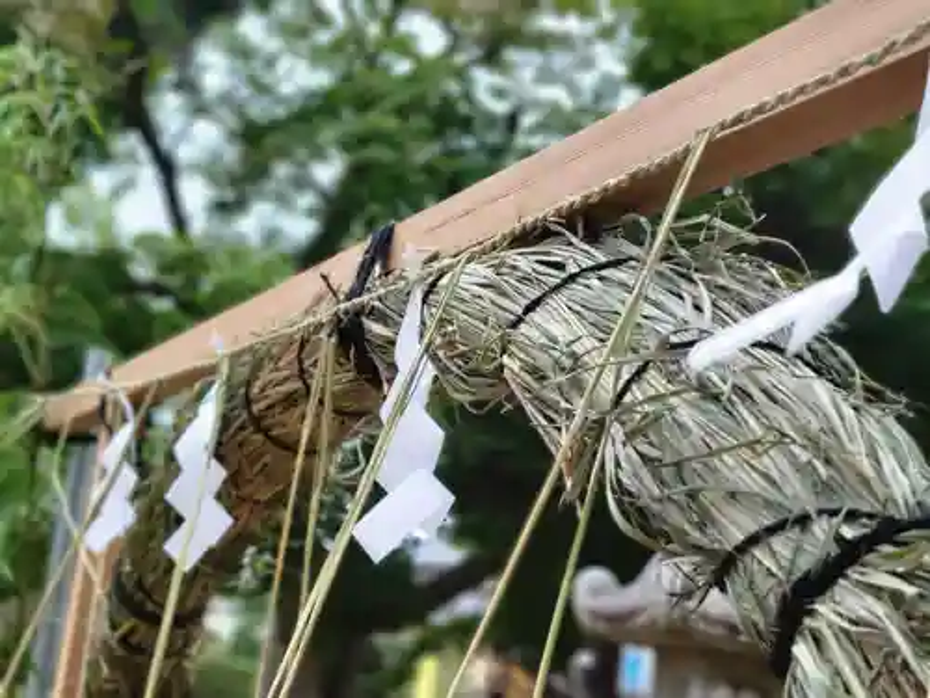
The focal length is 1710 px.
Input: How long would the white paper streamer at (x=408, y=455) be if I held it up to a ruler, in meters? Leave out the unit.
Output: 0.23
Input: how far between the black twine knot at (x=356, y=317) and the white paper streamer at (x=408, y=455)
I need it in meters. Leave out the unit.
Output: 0.27
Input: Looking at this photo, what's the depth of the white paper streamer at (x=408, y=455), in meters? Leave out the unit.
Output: 1.57
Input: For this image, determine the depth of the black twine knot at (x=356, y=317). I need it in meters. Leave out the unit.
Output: 1.80
